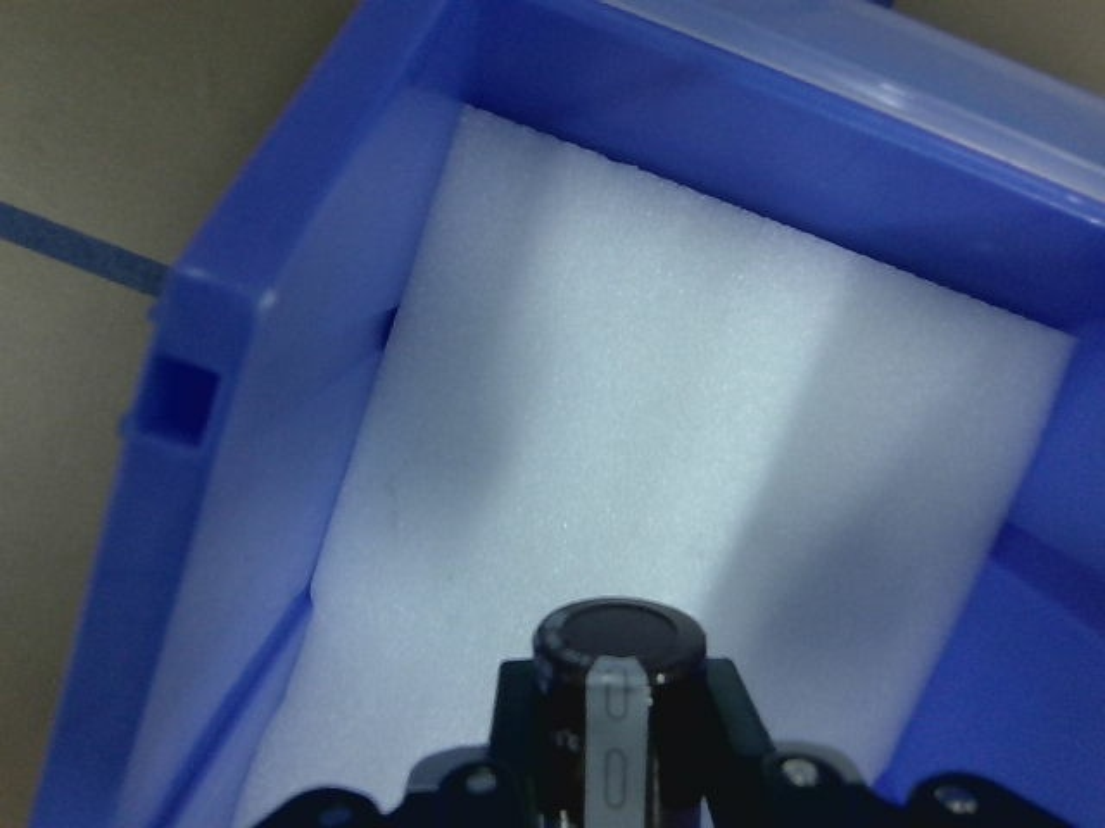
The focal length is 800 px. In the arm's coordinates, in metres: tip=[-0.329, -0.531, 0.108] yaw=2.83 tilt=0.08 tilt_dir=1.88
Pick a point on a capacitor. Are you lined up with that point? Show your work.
Capacitor: pixel (618, 663)
Spot straight below the gripper: (617, 708)
Error right in the picture ≈ -0.002 m
Error up in the picture ≈ 0.020 m
Picture right, in the arm's axes = (cos(yaw), sin(yaw)) = (cos(2.83), sin(2.83)) = (-0.952, 0.307)
Picture up, in the arm's axes = (-sin(yaw), cos(yaw)) = (-0.307, -0.952)
Move = error right * picture right + error up * picture up = -0.002 * (-0.952, 0.307) + 0.020 * (-0.307, -0.952) = (-0.004, -0.020) m
New position = tip + move = (-0.329, -0.531) + (-0.004, -0.020) = (-0.333, -0.551) m
Length of the move = sqrt((-0.004)^2 + (-0.020)^2) = 0.02040 m
Lined up (within 0.02 m)? 0.02040 >= 0.02, so no
